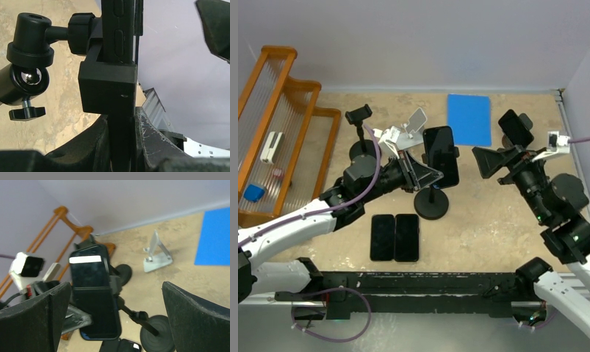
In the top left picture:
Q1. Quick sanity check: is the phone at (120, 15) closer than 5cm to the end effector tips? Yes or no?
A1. no

